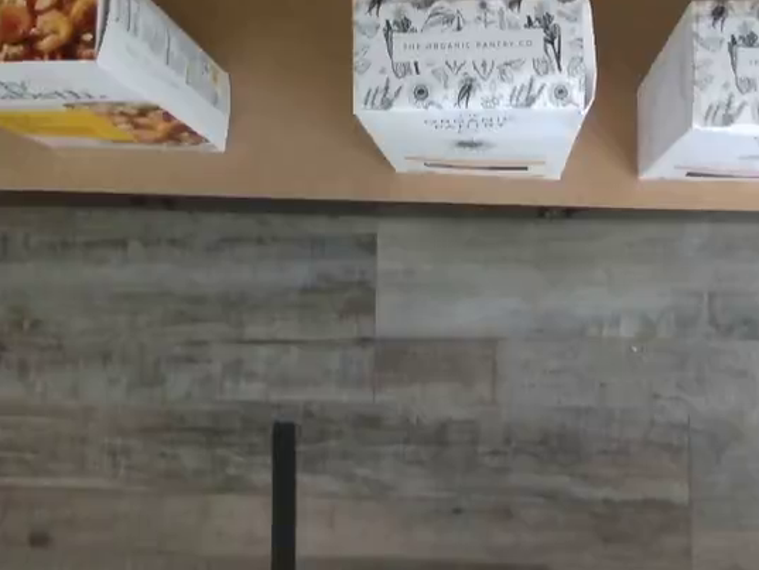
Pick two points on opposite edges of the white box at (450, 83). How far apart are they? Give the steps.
Physical span: about 12.3 cm
Edges: (353, 80), (593, 88)
Apparent span = sqrt((593 - 353)^2 + (88 - 80)^2) = 240 px
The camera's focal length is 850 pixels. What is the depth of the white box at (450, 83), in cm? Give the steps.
Distance = focal length * physical span / apparent span = 850 * 12.3 / 240 = 43.6 cm
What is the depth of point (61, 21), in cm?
42.7
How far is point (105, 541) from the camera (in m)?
0.679
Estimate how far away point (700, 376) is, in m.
0.664
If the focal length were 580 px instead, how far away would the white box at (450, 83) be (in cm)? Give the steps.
Distance = focal length * physical span / apparent span = 580 * 12.3 / 240 = 29.7 cm
